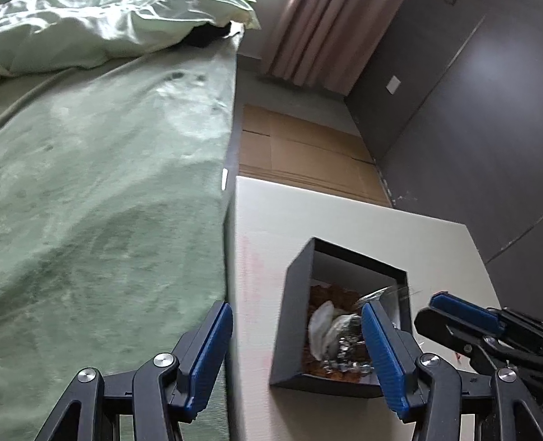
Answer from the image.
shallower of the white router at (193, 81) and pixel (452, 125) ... no white router in view
depth of pixel (131, 259) ... 22.1 centimeters
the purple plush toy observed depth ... not in frame
open black box pixel ... (319, 385)
